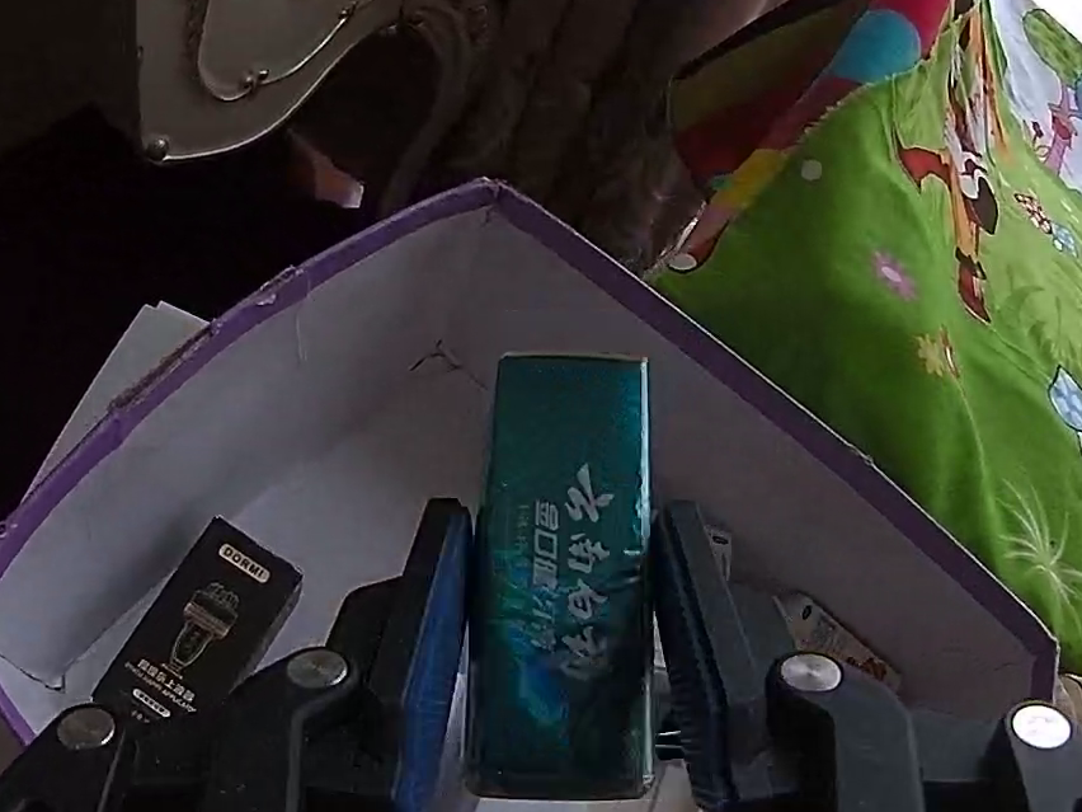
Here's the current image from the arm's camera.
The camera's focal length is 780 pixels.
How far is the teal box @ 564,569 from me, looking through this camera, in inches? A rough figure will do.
roughly 4in
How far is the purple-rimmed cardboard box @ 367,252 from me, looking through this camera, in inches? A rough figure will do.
roughly 10in
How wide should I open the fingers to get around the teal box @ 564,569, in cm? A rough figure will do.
roughly 2cm
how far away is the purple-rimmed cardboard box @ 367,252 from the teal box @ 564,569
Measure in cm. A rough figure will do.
roughly 18cm
